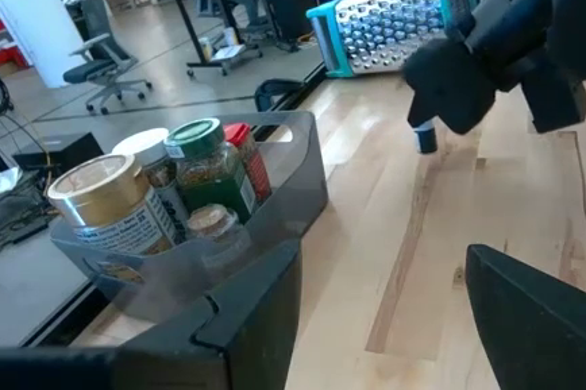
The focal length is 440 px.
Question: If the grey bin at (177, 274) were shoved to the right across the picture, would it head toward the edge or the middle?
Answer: The middle

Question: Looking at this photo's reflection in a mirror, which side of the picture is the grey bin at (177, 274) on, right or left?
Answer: Right

